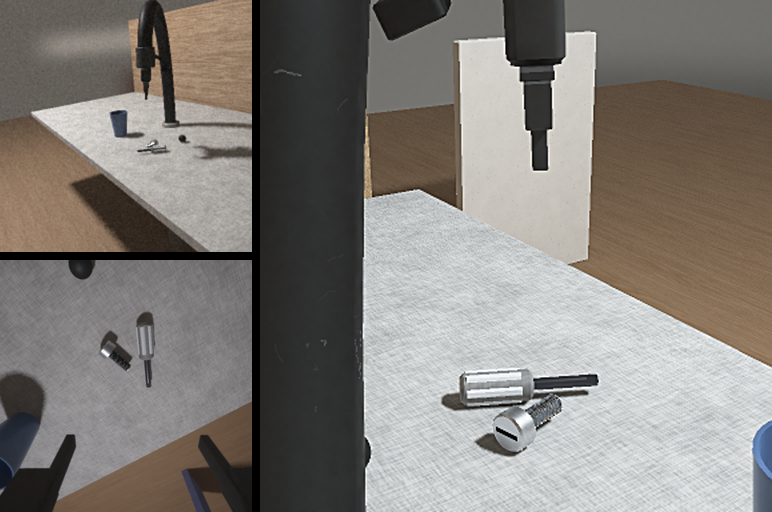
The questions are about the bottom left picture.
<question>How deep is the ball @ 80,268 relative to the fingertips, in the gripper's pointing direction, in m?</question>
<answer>~0.176m</answer>
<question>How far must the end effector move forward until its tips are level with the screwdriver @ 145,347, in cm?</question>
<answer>~18.7cm</answer>
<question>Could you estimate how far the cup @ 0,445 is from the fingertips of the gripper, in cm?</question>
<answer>~24.8cm</answer>
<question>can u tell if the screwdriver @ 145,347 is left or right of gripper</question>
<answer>right</answer>
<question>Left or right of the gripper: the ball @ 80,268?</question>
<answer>left</answer>
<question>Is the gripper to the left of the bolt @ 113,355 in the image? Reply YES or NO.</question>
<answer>NO</answer>
